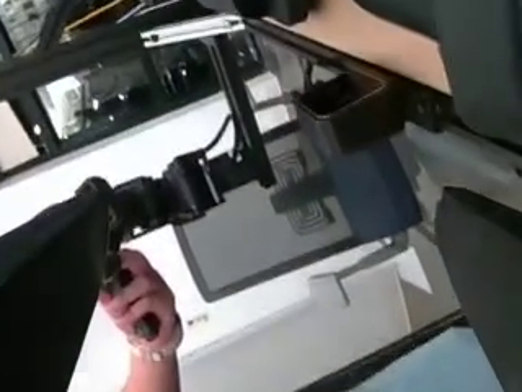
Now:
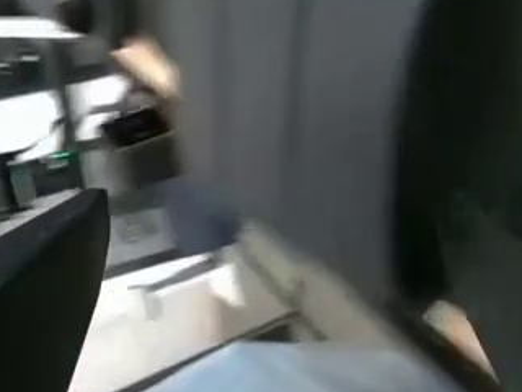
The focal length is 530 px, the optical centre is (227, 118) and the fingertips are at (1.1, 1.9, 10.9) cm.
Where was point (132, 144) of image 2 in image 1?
[335, 110]
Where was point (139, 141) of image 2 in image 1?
[342, 106]
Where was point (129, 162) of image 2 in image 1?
[333, 130]
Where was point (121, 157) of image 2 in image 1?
[326, 125]
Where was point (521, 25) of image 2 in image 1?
out of view
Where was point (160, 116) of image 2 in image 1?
[354, 82]
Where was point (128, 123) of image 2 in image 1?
[328, 88]
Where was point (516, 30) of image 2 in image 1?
out of view
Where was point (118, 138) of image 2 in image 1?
[317, 107]
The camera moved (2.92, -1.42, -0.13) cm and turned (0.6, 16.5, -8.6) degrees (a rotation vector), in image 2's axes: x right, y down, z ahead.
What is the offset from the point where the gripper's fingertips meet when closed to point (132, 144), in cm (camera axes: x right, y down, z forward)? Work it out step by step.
Match in image 1: (335, 110)
Lens distortion: small
With the camera's turn undone = (335, 110) rotated by (-0.6, -16.5, 8.6) degrees = (181, 120)
Shift in x = 181 − 132 = 49 px
Pixels from centre = 181 − 227 = -46 px
Depth = (focal length × move right − pixels from centre × move ahead) / shift = (530 × 2.92 − (-46) × (-0.13)) / 49 = (1547.6 − 5.98) / 49 = 1541.62 / 49 = 31.5 cm
Right of the camera = (x − centre x) × depth / focal length = (132 − 227) × 31.5 / 530 = -5.6 cm
Down from the camera = (y − centre y) × depth / focal length = (144 − 118) × 31.5 / 530 = 1.5 cm
Offset = (right, down, depth) − fingertips = (-5.6, 1.5, 31.5) − (1.1, 1.9, 10.9) = (-6.7, -0.4, 20.6) cm
Between the fingers? no
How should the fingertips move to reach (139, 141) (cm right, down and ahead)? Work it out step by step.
Match in image 1: (342, 106)
Lens distortion: small
With the camera's turn undone = (342, 106) rotated by (-0.6, -16.5, 8.6) degrees = (188, 117)
Shift in x = 188 − 139 = 49 px
Pixels from centre = 188 − 227 = -39 px
Depth = (focal length × move right − pixels from centre × move ahead) / shift = (530 × 2.92 − (-39) × (-0.13)) / 49 = (1547.6 − 5.07) / 49 = 1542.53 / 49 = 31.5 cm
Right of the camera = (x − centre x) × depth / focal length = (139 − 227) × 31.5 / 530 = -5.2 cm
Down from the camera = (y − centre y) × depth / focal length = (141 − 118) × 31.5 / 530 = 1.4 cm
Offset = (right, down, depth) − fingertips = (-5.2, 1.4, 31.5) − (1.1, 1.9, 10.9) = (-6.3, -0.5, 20.6) cm
Between the fingers? no
